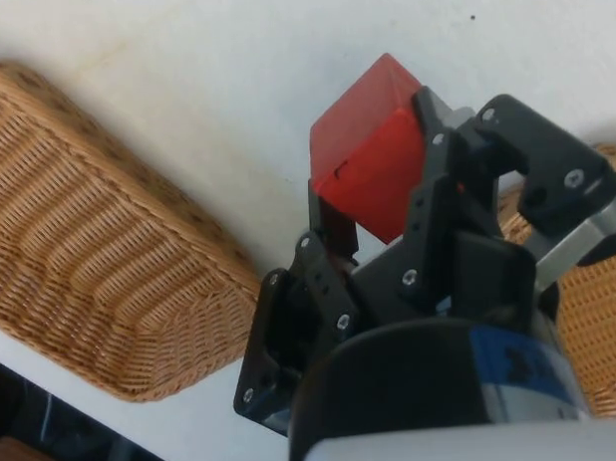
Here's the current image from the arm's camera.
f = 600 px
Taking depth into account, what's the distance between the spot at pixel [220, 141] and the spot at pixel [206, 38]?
76 millimetres

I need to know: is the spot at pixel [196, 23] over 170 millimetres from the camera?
Yes

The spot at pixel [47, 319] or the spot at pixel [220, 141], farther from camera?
The spot at pixel [47, 319]

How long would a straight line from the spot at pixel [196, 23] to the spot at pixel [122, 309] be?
272 millimetres

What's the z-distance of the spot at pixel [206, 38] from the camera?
388 millimetres

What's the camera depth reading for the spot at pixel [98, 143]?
420 millimetres

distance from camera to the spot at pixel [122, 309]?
540 millimetres

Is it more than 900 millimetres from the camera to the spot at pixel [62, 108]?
No

